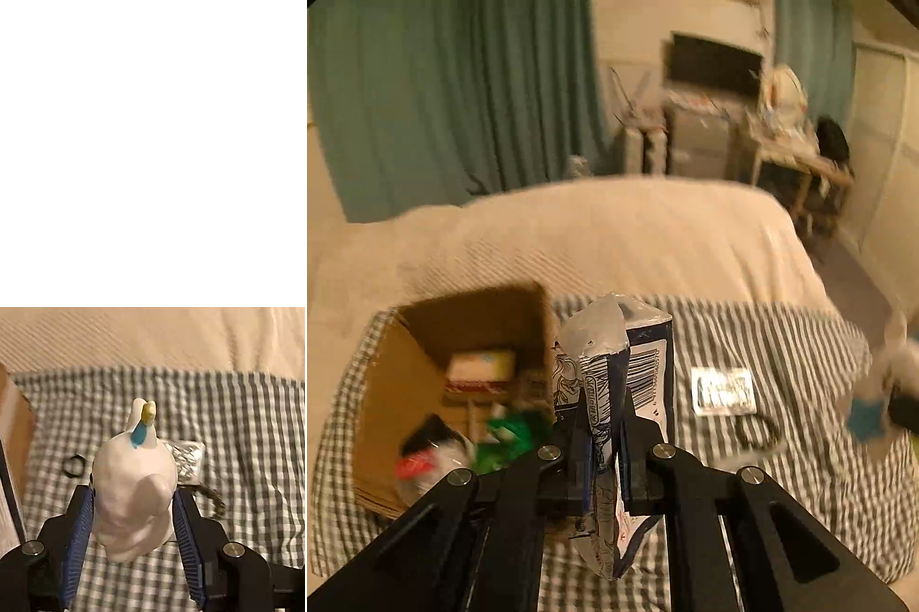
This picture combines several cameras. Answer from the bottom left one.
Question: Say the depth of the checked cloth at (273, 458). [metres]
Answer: roughly 0.387 m

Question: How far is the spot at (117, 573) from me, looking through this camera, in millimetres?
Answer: roughly 350 mm

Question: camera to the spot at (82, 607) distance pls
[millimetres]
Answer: roughly 334 mm

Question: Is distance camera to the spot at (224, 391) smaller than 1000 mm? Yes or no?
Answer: yes

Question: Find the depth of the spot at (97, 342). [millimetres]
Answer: roughly 495 mm

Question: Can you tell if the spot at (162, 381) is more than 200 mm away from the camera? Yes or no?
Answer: yes

